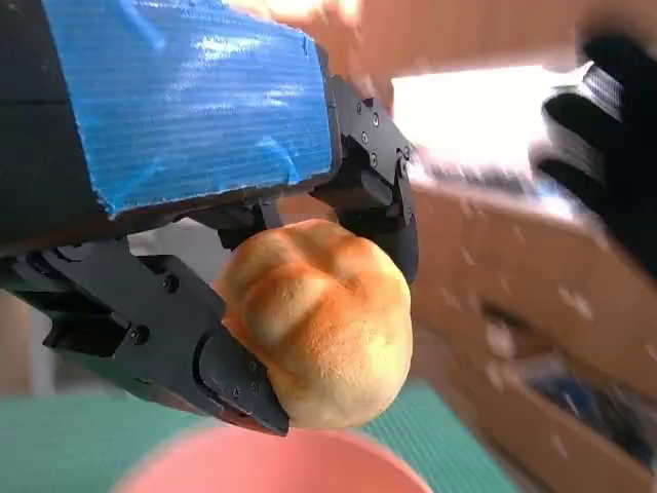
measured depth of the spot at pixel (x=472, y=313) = 217.7 centimeters
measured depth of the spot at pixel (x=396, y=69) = 288.7 centimeters
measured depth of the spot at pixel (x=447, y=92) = 258.8 centimeters
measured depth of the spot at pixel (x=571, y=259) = 170.5 centimeters
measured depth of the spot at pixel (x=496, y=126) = 223.2 centimeters
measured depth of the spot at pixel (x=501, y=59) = 203.3 centimeters
